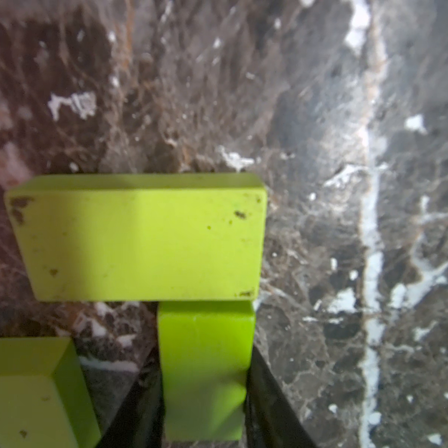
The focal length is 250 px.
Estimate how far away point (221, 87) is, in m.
0.062
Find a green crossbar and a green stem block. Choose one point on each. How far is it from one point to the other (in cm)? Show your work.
Green crossbar: at (140, 237), depth ≈ 6.1 cm
Green stem block: at (206, 369), depth ≈ 7.9 cm
Offset across the image ≈ 4.3 cm
Depth offset = 7.9 - 6.1 = 1.8 cm
Straight-line distance = √(offset across the image² + depth offset²) = √(4.3² + 1.8²) = 4.7 cm
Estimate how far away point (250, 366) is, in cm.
8.1
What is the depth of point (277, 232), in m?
0.077
